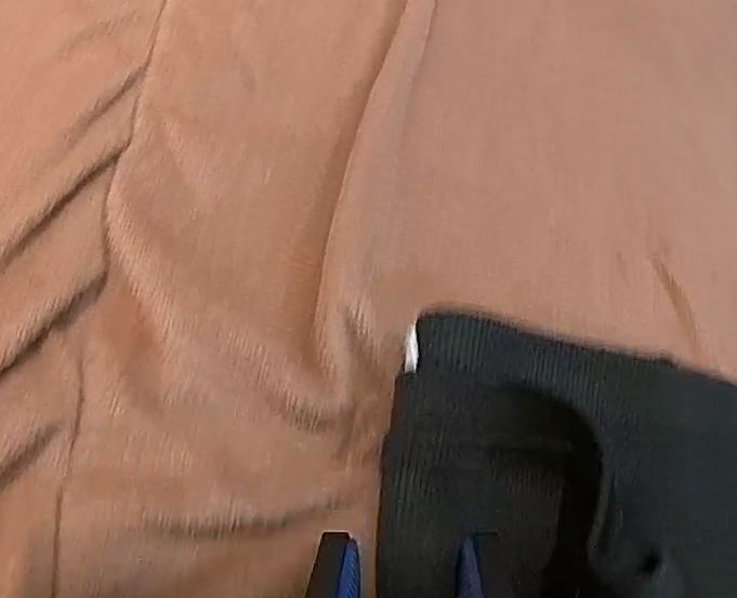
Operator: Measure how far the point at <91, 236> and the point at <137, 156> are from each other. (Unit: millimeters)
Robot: 23
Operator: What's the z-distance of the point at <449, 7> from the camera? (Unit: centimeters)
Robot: 20.9
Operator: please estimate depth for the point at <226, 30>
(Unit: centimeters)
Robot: 16.6
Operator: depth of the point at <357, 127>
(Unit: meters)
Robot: 0.167
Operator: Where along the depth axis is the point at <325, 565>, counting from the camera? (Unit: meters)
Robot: 0.099
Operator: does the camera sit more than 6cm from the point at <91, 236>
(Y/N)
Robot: Y
